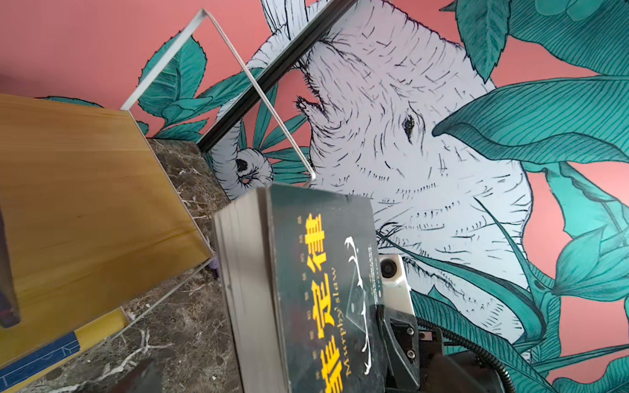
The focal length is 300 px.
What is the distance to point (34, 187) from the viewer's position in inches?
8.76

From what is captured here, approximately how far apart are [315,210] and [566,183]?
704mm

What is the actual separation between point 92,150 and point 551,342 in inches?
35.64

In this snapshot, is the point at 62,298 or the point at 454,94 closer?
the point at 62,298

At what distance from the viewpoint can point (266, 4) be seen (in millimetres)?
620

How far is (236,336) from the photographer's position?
0.118 meters

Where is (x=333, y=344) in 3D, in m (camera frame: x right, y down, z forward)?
(0.009, 0.072, 0.157)

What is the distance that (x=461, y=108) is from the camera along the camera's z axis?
696 mm

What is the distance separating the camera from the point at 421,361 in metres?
0.308

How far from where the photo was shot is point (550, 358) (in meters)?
0.700

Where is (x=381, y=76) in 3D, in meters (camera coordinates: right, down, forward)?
(0.157, -0.269, 0.745)

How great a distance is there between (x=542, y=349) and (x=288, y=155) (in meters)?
0.726

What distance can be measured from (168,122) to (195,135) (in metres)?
0.134

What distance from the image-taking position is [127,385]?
76 mm

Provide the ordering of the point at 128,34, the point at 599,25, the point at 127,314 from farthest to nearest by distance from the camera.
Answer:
the point at 599,25, the point at 128,34, the point at 127,314

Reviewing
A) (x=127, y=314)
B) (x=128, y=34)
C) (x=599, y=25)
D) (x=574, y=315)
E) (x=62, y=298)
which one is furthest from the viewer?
(x=574, y=315)

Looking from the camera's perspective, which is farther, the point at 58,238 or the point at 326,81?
the point at 326,81

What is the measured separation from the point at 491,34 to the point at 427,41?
0.403 feet

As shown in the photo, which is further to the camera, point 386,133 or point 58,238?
point 386,133

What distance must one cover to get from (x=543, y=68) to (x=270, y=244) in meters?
0.750

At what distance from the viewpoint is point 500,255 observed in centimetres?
70.2

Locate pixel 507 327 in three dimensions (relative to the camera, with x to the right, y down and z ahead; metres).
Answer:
(0.433, 0.278, 0.717)

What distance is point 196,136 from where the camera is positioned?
0.864m
